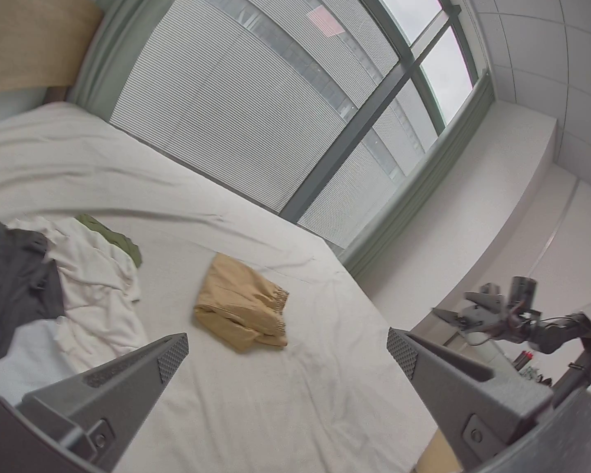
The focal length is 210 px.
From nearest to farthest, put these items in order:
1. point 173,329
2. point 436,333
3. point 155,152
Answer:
point 173,329 < point 155,152 < point 436,333

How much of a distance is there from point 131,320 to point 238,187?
1.221m

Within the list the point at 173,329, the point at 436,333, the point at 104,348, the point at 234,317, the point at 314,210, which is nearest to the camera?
the point at 104,348

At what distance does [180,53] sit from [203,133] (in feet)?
1.561

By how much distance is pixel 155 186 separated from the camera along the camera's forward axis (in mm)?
667

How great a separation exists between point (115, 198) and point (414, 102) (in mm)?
2098

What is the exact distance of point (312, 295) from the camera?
0.843m

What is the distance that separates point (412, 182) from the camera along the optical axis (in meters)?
1.764

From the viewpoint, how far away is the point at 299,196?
5.264 ft

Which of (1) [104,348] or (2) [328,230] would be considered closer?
(1) [104,348]

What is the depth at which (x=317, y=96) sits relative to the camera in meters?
1.249

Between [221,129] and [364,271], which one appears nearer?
[221,129]

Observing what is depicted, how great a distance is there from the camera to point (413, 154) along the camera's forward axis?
5.768 feet

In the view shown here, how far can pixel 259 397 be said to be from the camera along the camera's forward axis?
34.9 cm

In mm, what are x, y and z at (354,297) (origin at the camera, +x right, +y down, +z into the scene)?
(337, 343, 1166)

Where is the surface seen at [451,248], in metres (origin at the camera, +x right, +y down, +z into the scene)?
(1.442, 0.117, 1.722)

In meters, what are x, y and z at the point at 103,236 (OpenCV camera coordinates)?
(-0.390, 0.003, 0.335)

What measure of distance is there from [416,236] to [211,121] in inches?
79.79

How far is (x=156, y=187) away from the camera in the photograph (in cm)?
66.3

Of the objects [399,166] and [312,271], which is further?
[399,166]

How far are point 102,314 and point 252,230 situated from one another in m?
0.737

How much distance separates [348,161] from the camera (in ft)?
5.030

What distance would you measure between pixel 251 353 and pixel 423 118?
84.72 inches
